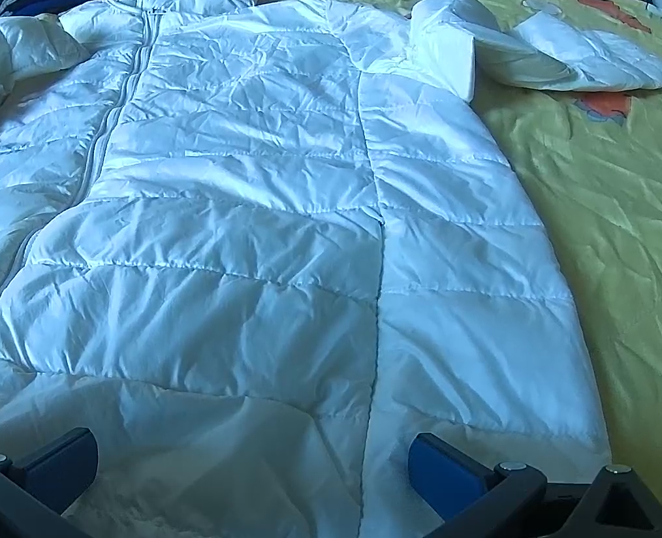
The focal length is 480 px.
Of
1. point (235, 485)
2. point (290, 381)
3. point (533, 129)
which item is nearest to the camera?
point (235, 485)

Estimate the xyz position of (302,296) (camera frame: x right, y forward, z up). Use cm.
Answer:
(-1.1, 19.4, -1.1)

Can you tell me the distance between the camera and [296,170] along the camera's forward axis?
10.21 inches

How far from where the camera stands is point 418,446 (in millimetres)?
128

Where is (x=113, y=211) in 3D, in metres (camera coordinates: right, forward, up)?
(-0.105, 0.220, 0.030)

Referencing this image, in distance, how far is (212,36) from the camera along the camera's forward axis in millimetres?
434

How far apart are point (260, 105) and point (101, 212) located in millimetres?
149

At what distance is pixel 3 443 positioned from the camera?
0.128 metres

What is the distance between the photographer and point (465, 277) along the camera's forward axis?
20.1cm

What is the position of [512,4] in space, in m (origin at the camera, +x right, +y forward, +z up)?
(0.253, 0.547, 0.354)

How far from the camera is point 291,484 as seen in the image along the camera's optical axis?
142 mm

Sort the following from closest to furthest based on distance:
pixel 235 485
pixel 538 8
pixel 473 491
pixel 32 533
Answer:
pixel 32 533, pixel 473 491, pixel 235 485, pixel 538 8

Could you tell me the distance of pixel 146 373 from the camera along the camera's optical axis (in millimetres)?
159

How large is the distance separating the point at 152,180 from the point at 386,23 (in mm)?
284

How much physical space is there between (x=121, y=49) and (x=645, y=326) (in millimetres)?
491

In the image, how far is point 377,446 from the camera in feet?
0.504

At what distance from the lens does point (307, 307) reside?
19.1 centimetres

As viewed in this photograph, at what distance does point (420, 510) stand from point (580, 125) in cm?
30.9

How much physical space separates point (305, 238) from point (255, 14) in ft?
1.129

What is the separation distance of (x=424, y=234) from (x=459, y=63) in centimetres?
15.4

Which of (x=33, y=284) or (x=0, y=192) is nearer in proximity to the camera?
(x=33, y=284)

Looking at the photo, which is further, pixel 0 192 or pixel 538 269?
pixel 0 192
